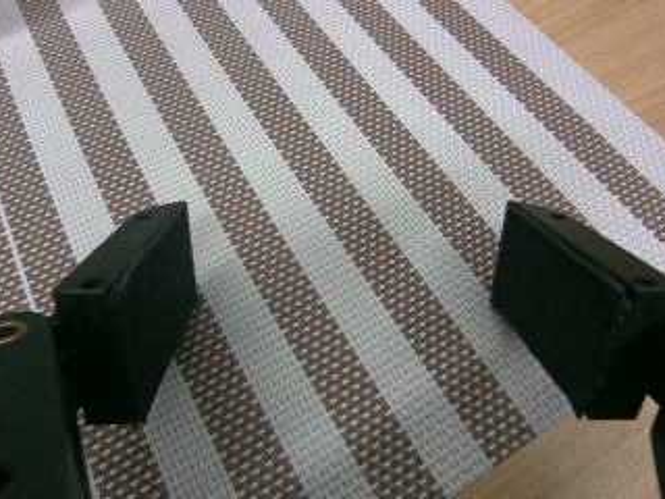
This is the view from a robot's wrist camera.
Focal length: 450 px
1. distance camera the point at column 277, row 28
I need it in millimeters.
around 140 millimeters
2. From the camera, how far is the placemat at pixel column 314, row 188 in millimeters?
around 115 millimeters
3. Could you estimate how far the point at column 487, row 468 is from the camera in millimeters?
around 88 millimeters
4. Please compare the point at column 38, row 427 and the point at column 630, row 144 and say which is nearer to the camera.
the point at column 38, row 427
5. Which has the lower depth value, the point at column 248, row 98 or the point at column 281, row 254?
the point at column 281, row 254
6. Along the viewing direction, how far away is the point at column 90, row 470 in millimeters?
around 85 millimeters
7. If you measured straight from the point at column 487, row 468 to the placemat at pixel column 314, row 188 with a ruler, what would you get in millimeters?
around 73 millimeters
